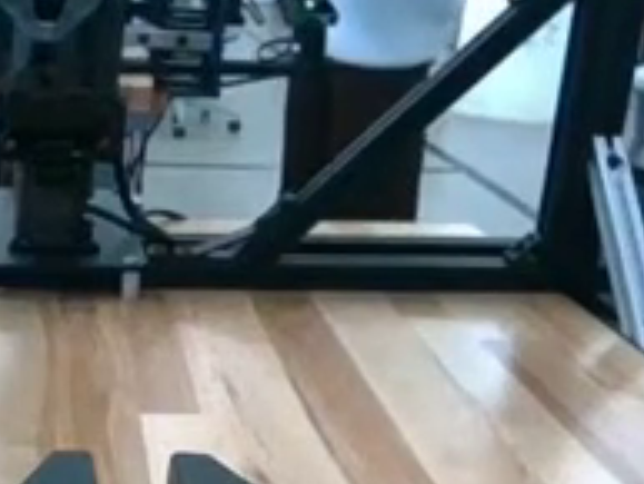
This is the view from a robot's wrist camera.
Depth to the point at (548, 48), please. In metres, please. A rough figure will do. Approximately 0.83 metres
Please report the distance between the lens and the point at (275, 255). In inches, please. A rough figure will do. Approximately 31 inches
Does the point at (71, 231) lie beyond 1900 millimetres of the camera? No
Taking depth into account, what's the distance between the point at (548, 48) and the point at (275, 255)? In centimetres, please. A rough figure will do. Approximately 24 centimetres
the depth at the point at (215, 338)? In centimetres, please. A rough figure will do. Approximately 69 centimetres
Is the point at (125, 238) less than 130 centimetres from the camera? Yes
